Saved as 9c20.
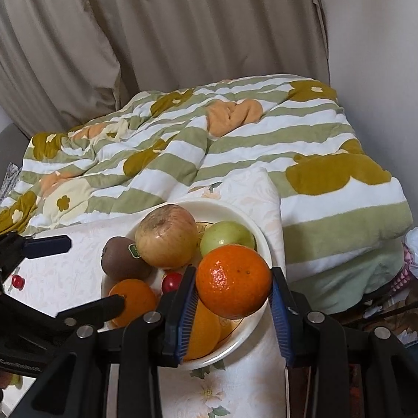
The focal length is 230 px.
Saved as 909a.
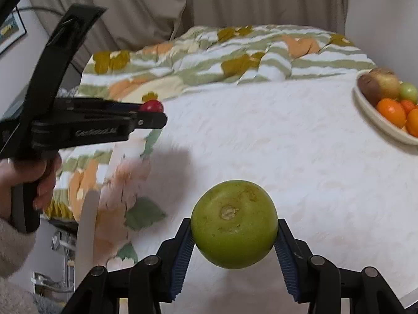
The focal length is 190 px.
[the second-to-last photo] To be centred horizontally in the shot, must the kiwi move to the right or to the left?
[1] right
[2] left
[1] right
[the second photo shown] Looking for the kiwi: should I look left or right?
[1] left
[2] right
[2] right
